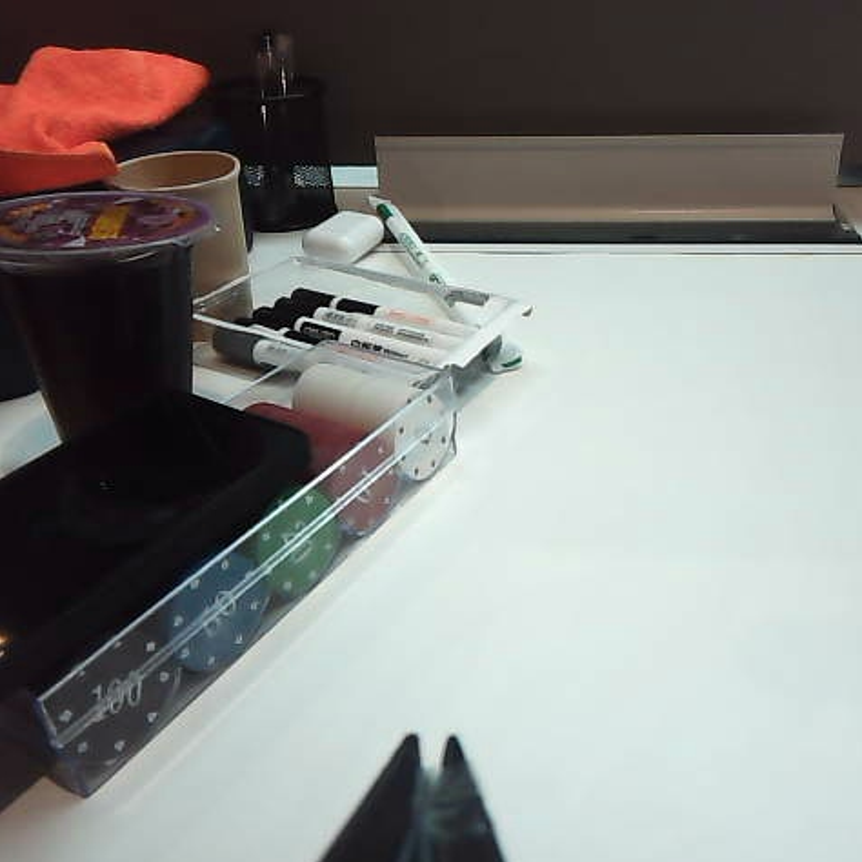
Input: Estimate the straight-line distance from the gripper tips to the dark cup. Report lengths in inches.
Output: 10.5
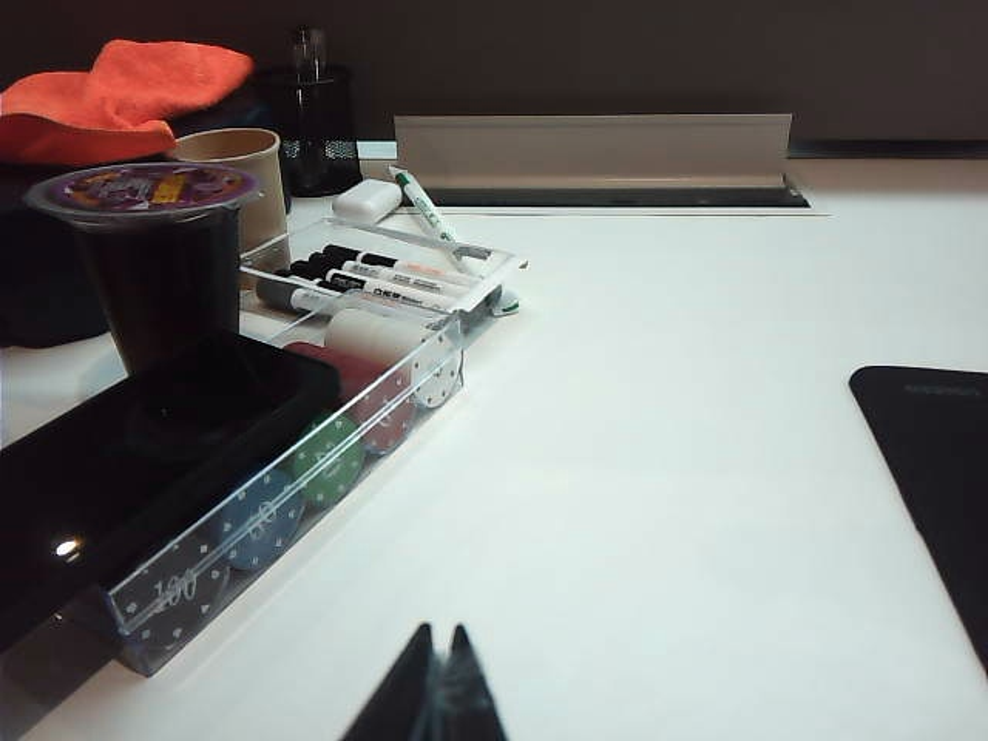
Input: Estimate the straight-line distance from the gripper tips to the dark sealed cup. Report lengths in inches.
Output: 10.5
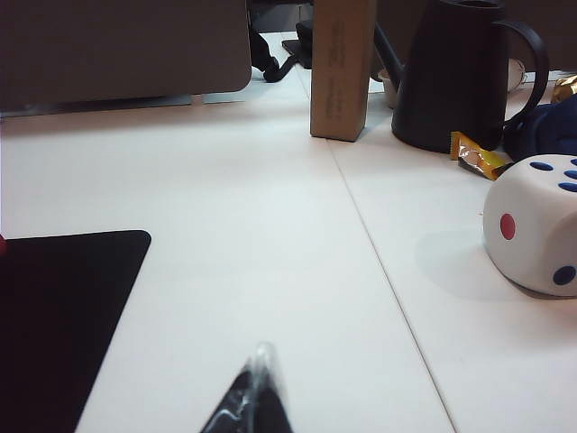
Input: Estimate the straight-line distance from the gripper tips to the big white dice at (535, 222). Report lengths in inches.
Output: 10.1
